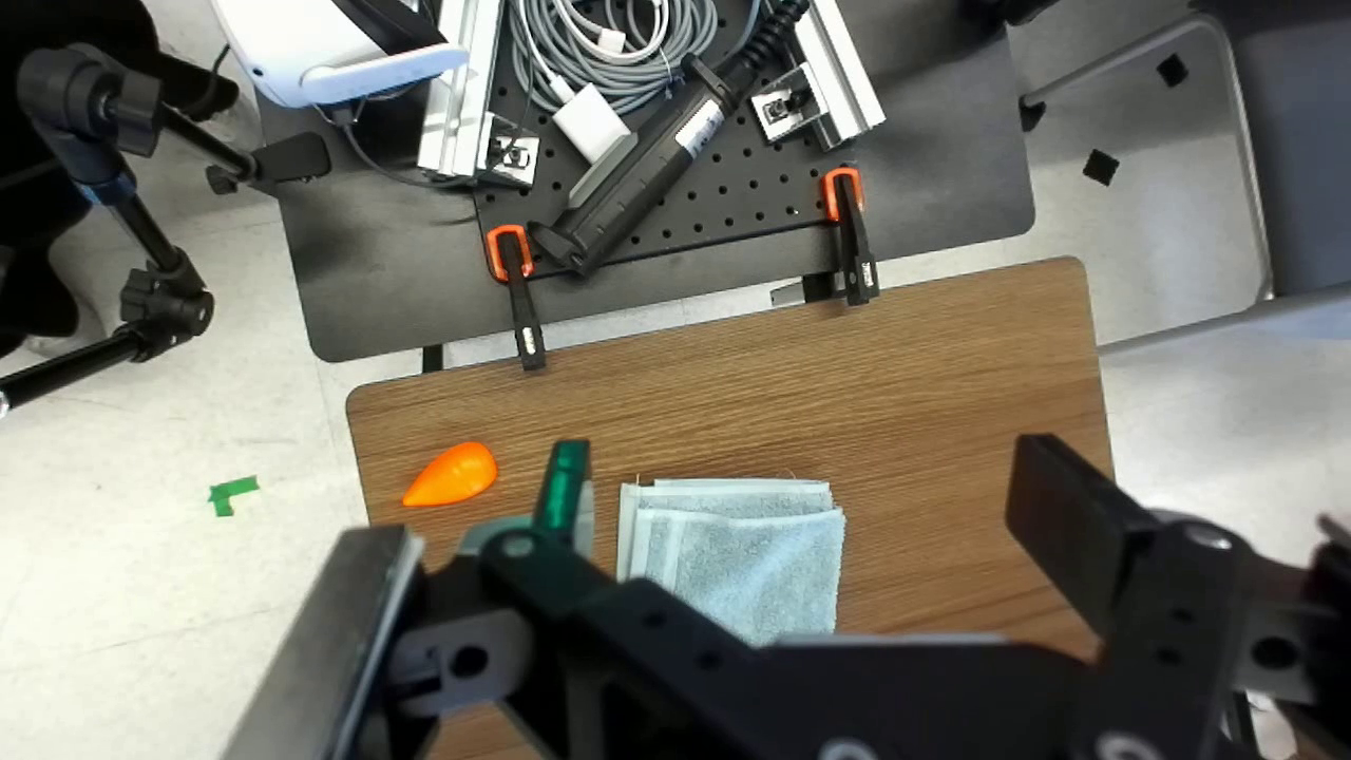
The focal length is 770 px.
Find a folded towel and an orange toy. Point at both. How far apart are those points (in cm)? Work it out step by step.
Folded towel: at (748, 554), depth: about 64.1 cm
Orange toy: at (454, 476), depth: about 59.1 cm
Difference across the image: about 24.0 cm
Depth difference = 64.1 - 59.1 = 5.0 cm
Straight-line distance = sqrt(difference across the image^2 + depth difference^2) = sqrt(24.0^2 + 5.0^2) = 24.5 cm
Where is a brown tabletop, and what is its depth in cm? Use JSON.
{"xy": [950, 371], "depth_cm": 66.3}
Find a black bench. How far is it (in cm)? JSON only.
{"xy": [939, 170], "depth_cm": 65.5}
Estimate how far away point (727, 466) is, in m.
0.639
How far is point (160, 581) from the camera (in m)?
1.302
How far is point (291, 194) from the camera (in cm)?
58.5
